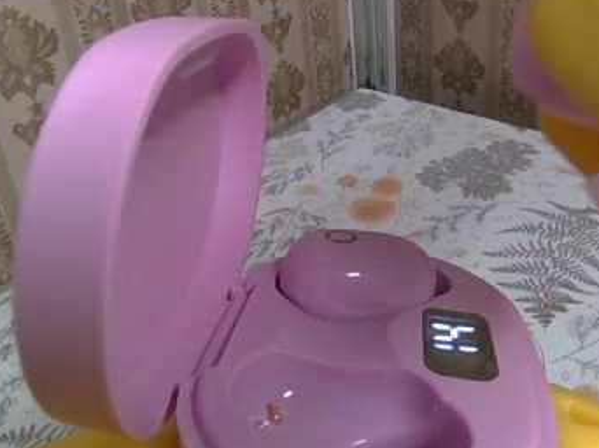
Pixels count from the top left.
**Question:** What's the depth to the spot at [211, 49], in millimetres?
**Answer:** around 78 mm

**Question:** What's the depth to the spot at [146, 256], in millimetres?
**Answer:** around 78 mm

**Question:** What's the depth to the spot at [349, 249], in millimetres?
**Answer:** around 91 mm

**Question:** What's the depth to the spot at [582, 203], in millimetres?
**Answer:** around 569 mm

**Question:** What's the depth to the spot at [335, 413], in millimetres?
**Answer:** around 71 mm

**Question:** What's the depth to the spot at [538, 328], in millimetres?
**Answer:** around 455 mm

**Question:** Work out how far the spot at [410, 154] is from the camera's viewpoint. Measure in millimetres.
**Answer:** around 670 mm

**Question:** What's the distance between the spot at [349, 249] and the spot at [335, 413], in millimetres?
**Answer:** around 25 mm

